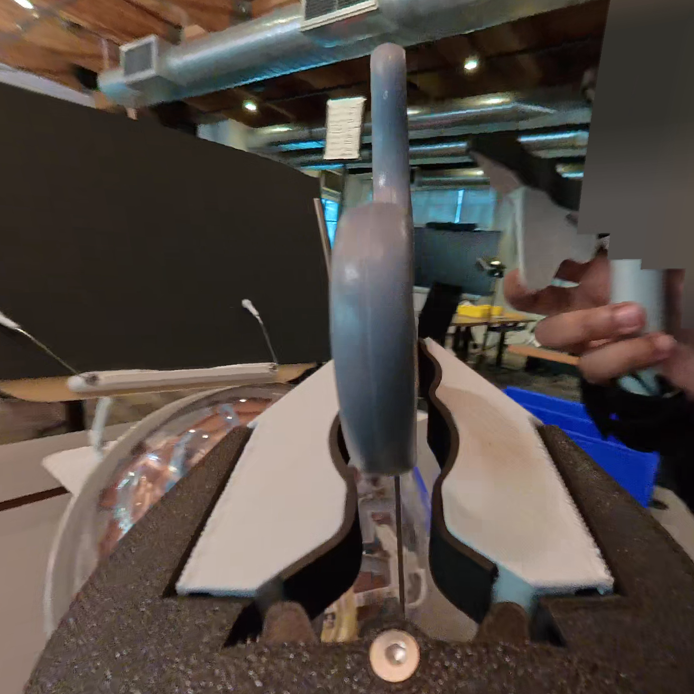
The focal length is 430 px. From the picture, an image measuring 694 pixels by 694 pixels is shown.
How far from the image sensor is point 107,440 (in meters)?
0.630

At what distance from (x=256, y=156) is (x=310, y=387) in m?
0.587

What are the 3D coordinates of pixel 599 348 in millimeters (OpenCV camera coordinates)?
(136, 2, 213)

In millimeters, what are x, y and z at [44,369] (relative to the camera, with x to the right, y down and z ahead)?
(-271, 26, 428)

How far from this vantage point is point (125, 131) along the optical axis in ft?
1.731

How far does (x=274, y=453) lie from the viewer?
8.8 cm

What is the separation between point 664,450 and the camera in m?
0.240

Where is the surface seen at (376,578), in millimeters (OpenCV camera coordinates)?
(17, 125, 216)

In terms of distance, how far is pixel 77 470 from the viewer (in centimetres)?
53.6

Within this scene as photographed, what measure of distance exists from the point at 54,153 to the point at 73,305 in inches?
6.09

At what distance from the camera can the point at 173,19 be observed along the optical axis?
16.313 feet

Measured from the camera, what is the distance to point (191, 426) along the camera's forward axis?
0.277m

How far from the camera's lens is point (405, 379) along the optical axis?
69 mm

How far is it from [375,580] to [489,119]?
18.355 ft

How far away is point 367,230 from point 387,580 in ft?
0.691

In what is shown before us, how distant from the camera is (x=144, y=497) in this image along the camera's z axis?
0.815ft
